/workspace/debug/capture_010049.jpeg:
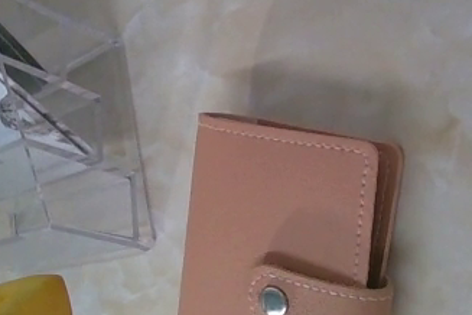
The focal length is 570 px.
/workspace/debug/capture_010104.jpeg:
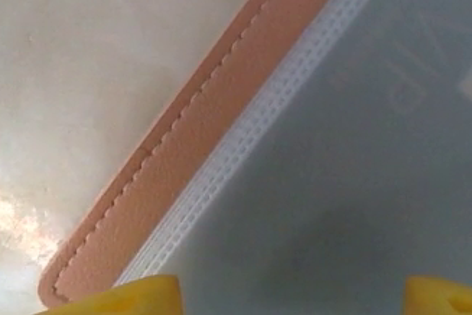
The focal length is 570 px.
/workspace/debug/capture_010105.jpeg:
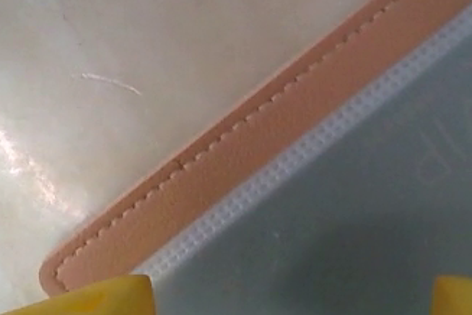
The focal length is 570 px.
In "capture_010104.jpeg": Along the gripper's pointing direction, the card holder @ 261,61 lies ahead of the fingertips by 30 millimeters.
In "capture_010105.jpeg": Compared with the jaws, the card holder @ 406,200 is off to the right.
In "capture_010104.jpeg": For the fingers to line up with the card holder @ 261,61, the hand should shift 6 millimeters left.
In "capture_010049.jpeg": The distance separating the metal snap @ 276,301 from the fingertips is 84 millimeters.
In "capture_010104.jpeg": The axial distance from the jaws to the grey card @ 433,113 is 19 millimeters.
